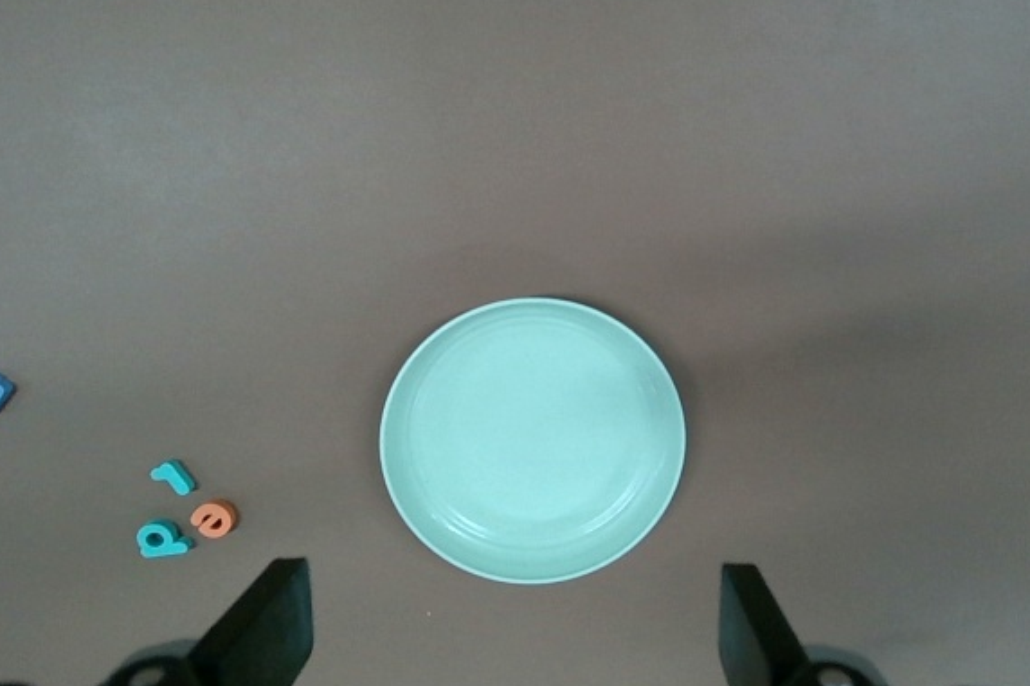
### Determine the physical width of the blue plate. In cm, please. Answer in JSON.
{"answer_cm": 19.8}

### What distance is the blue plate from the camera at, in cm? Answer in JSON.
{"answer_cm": 47.5}

